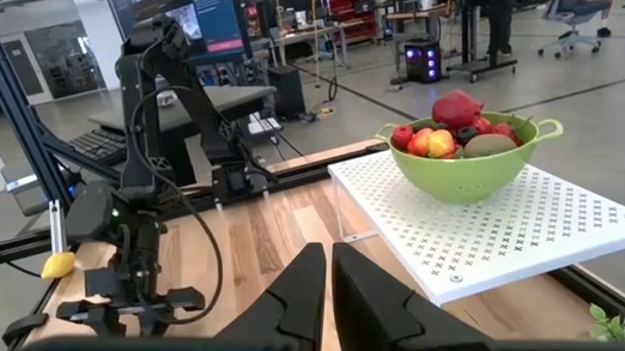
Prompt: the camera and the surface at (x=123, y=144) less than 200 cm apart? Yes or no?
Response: Yes.

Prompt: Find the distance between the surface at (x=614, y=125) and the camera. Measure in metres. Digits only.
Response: 2.80

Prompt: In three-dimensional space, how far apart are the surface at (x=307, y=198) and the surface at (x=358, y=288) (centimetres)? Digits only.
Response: 75

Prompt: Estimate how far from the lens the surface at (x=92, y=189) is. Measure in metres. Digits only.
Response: 0.47

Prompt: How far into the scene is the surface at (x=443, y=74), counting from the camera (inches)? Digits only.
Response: 179

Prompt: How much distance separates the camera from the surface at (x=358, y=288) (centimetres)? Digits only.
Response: 8

